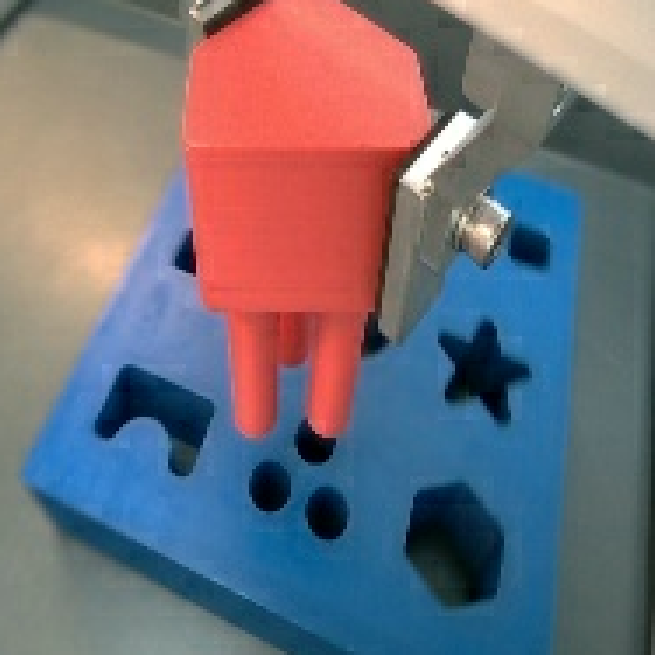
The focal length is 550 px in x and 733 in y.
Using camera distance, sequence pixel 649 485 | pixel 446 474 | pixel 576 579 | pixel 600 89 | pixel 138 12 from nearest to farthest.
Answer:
1. pixel 600 89
2. pixel 446 474
3. pixel 576 579
4. pixel 649 485
5. pixel 138 12

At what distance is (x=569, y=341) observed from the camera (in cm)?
28.7

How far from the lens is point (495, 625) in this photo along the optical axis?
0.729ft

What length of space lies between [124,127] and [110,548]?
0.256 metres

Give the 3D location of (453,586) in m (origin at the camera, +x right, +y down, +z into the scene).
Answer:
(0.062, 0.097, 0.274)

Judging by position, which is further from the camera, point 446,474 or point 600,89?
point 446,474

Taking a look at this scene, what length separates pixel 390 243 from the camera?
118mm

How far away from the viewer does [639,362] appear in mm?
346

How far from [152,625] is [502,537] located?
16.6cm

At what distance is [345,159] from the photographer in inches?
4.32

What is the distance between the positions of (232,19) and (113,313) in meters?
0.178

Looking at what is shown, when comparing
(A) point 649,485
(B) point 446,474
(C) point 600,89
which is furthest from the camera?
(A) point 649,485

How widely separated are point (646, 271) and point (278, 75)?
1.123 feet

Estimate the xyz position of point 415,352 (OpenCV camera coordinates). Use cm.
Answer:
(4.3, 0.9, 27.6)

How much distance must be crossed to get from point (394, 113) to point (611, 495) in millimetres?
259

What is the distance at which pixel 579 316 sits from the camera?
14.10 inches

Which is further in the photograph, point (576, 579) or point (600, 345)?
point (600, 345)

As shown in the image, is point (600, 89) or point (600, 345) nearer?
point (600, 89)

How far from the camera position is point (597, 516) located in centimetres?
30.1

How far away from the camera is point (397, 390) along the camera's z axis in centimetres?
26.7

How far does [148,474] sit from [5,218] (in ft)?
0.716

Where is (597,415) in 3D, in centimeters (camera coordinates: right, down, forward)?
(15.7, 3.8, 32.8)

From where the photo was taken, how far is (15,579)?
26.1cm
